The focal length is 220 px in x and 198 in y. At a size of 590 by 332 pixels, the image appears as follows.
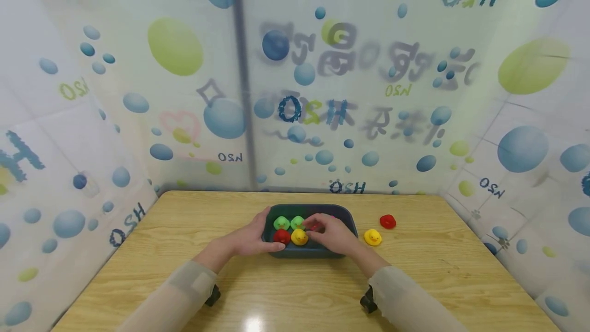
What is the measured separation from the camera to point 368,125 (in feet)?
2.166

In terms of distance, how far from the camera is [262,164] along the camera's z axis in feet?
2.420

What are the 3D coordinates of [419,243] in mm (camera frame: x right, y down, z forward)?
(331, 240, 607)

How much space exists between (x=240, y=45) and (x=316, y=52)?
0.611ft

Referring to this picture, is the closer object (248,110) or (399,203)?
(248,110)

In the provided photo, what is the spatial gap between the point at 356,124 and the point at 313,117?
0.431 ft

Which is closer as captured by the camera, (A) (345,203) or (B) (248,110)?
(B) (248,110)

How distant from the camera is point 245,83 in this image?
56.9cm

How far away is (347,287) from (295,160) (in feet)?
1.385

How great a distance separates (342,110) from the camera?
0.636 m

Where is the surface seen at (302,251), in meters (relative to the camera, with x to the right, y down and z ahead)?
(0.008, 0.249, 0.572)

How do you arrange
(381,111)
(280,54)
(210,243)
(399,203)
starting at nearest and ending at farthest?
(210,243)
(280,54)
(381,111)
(399,203)

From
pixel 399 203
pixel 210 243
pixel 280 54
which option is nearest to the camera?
pixel 210 243

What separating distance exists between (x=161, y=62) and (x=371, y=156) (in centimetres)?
64.7

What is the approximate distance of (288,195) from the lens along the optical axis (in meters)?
0.786

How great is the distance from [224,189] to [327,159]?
392mm

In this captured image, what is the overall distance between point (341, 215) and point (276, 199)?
25.0cm

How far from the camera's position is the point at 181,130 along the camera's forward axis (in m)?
0.648

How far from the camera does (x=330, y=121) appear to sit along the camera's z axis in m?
0.652

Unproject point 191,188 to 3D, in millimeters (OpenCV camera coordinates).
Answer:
(-395, 92, 797)

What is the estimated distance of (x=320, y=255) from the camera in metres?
0.570

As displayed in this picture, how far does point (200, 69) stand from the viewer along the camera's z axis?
0.546m

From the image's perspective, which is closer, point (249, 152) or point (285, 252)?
point (285, 252)
